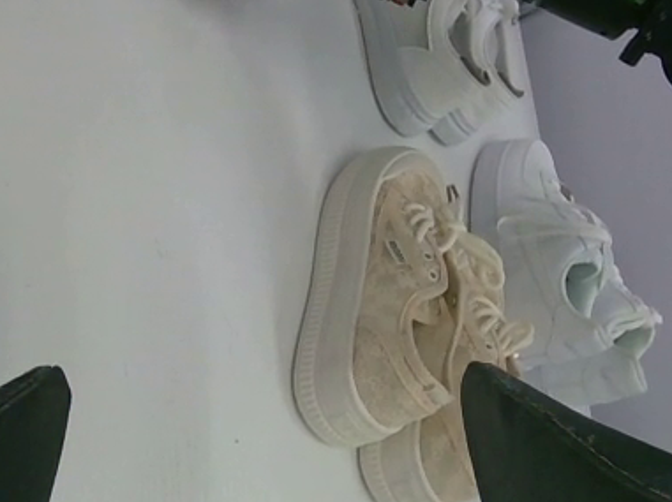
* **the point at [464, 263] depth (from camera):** 50 cm.
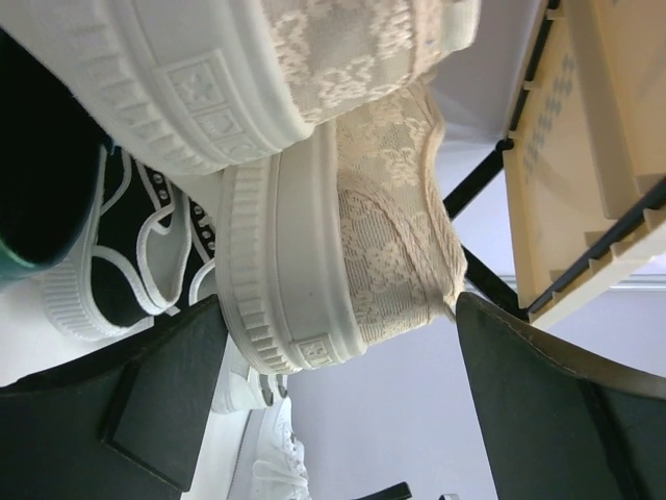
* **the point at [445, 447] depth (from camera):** 91 cm.
